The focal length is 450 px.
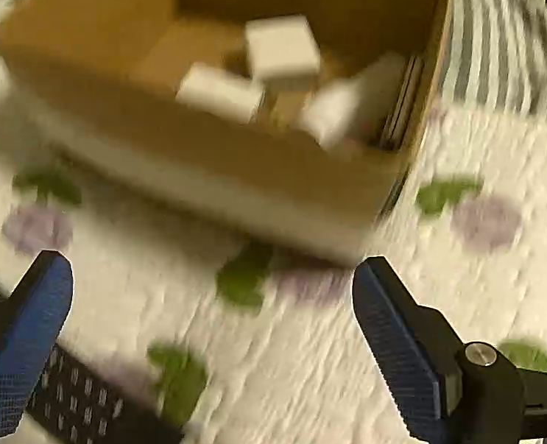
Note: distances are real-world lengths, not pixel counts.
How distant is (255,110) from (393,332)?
215 mm

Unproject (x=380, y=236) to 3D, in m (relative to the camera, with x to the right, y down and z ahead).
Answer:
(0.063, 0.010, 0.262)

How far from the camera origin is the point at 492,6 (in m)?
0.38

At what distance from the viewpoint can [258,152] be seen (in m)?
0.18

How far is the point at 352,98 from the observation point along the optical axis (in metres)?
0.26

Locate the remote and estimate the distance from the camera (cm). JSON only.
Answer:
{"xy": [96, 417], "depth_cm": 18.6}

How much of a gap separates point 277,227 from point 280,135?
71mm

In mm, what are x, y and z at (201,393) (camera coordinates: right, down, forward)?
(-32, 85, 210)

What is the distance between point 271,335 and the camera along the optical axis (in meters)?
0.23

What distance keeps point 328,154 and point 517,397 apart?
0.11 m

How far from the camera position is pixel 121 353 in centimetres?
22.0

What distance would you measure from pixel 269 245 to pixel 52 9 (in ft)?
0.63

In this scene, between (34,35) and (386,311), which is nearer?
(386,311)

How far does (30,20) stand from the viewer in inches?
8.39

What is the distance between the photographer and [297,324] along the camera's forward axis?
8.96 inches

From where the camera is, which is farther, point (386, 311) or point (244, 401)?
point (244, 401)

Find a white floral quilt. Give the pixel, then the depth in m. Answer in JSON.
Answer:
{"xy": [545, 306], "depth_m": 0.224}

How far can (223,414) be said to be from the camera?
0.20m

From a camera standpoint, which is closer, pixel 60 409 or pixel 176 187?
pixel 60 409
